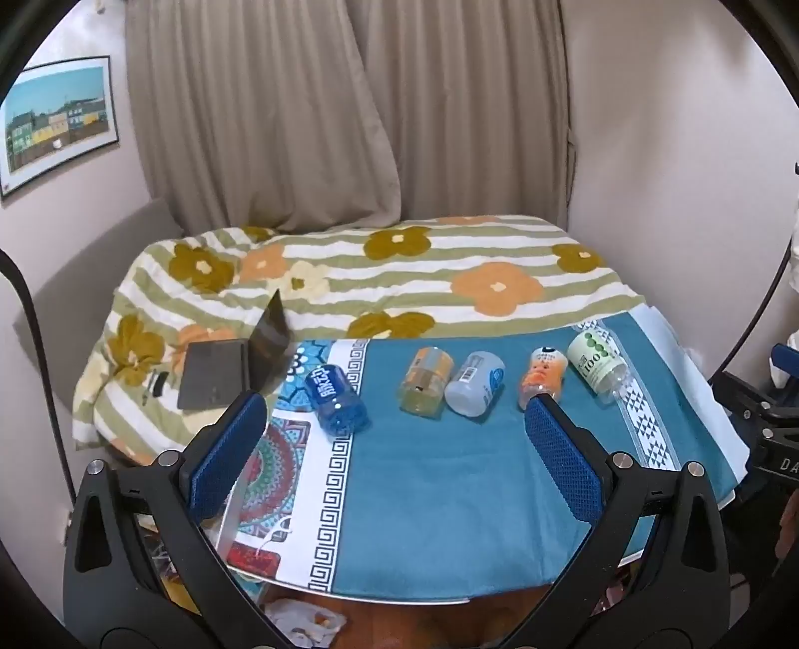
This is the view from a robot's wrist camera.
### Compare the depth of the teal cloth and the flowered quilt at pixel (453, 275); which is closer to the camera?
teal cloth

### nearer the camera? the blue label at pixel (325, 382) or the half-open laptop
blue label

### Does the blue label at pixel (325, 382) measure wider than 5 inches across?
nope

